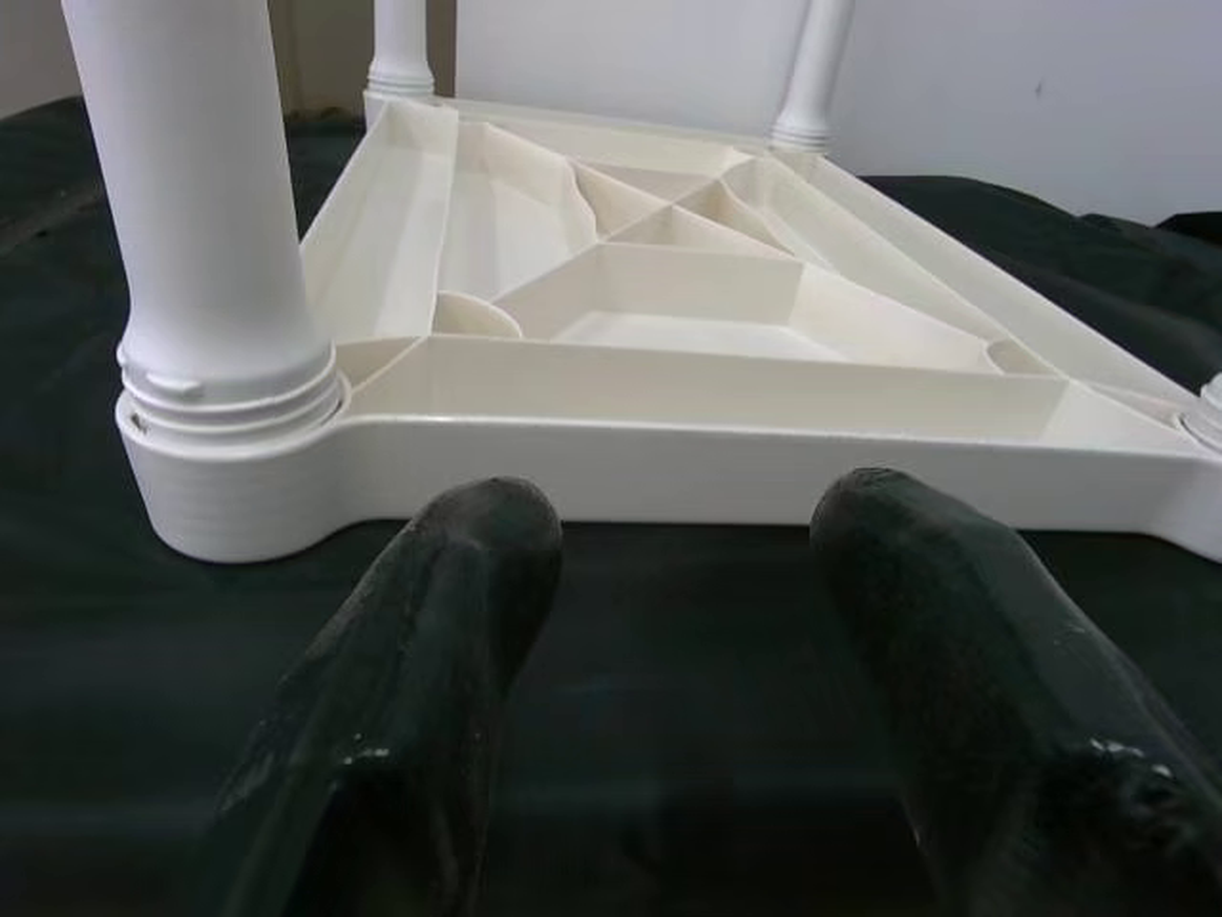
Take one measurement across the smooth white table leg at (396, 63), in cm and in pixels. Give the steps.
Actual span ≈ 3.9 cm
Edge pixels: (373, 63), (426, 63)
Apparent span = 426 - 373 = 53 px
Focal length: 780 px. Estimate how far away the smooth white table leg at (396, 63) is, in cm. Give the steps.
Depth = focal length × actual span / apparent span = 780 × 3.9 / 53 = 57.4 cm
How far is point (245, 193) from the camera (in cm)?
16.1
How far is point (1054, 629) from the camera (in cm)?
6.3
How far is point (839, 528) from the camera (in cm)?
9.5
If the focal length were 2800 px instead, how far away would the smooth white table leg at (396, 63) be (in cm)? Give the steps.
Depth = focal length × actual span / apparent span = 2800 × 3.9 / 53 = 206.0 cm
